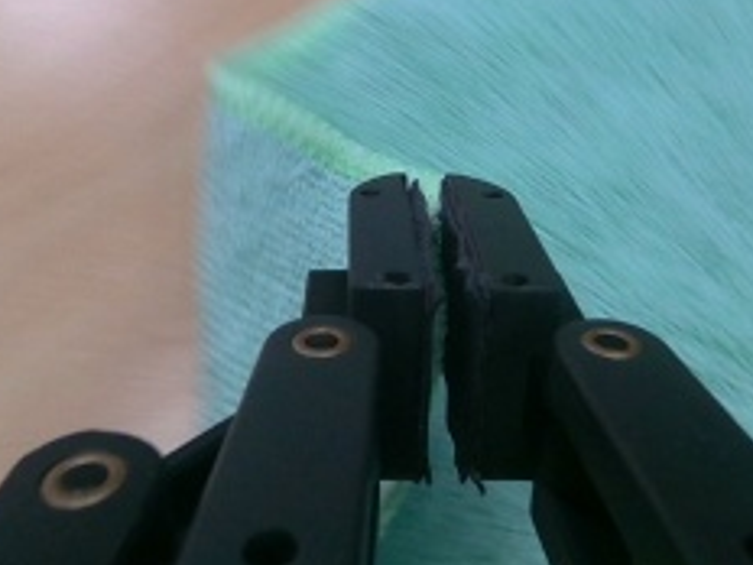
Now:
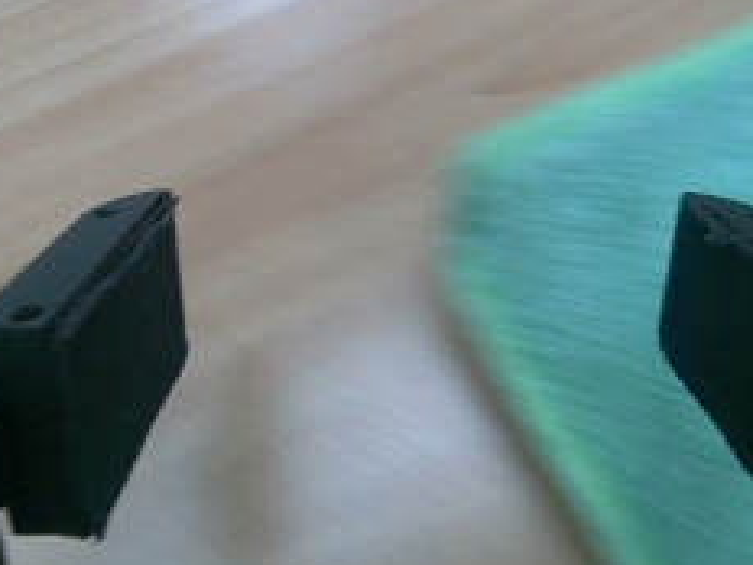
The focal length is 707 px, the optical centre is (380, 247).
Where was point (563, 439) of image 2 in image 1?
hidden
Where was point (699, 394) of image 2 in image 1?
on the gripper
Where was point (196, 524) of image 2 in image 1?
out of view
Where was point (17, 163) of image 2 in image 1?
out of view
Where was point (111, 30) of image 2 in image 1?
out of view
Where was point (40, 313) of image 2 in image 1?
on the gripper
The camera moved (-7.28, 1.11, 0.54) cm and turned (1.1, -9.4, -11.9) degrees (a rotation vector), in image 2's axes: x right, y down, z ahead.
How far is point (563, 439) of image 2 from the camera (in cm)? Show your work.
In image 1: hidden, so can't triangulate
Depth by eye ~ 11.9 cm
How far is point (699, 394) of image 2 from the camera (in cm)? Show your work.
In image 1: it moves with the camera, so can't triangulate
Depth by eye ~ 9.5 cm
